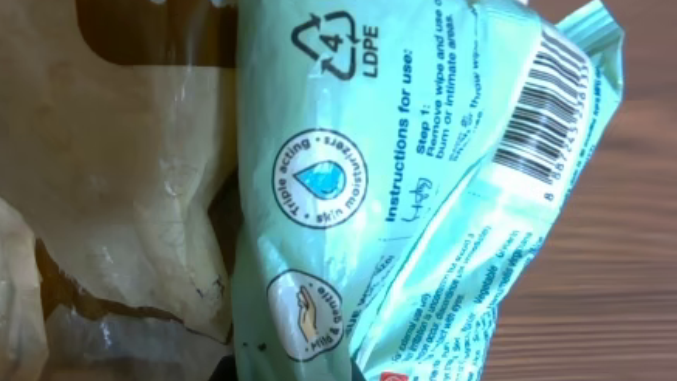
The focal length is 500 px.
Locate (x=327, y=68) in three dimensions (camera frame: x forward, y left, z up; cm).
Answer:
(7.1, 0.2, 1.7)

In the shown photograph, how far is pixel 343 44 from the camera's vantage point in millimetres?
72

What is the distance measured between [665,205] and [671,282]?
4.0cm

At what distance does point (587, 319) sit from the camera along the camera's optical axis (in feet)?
0.707

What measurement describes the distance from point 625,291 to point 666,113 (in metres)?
0.073

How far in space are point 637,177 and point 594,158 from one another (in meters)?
0.023

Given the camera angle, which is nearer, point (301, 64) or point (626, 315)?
point (301, 64)

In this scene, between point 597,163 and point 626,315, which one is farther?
point 626,315

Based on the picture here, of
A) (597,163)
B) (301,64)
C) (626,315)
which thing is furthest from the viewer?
(626,315)

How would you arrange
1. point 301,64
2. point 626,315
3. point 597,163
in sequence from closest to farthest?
point 301,64, point 597,163, point 626,315

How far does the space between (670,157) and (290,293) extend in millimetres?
182

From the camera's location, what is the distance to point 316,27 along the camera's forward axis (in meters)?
0.071

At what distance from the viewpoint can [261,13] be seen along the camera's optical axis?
71 millimetres

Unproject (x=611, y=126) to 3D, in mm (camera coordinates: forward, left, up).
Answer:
(183, -92, 22)

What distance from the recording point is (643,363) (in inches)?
9.36

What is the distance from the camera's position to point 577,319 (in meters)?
0.213

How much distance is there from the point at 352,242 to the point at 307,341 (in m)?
0.015

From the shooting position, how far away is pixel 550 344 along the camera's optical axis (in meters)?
0.213

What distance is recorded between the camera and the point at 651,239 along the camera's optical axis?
21.0 centimetres

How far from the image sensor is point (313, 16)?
0.071 meters

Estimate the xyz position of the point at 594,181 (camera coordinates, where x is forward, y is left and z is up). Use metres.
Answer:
(0.189, -0.090, 0.003)

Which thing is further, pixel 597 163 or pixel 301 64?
pixel 597 163

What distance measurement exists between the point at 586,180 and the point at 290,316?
153 mm
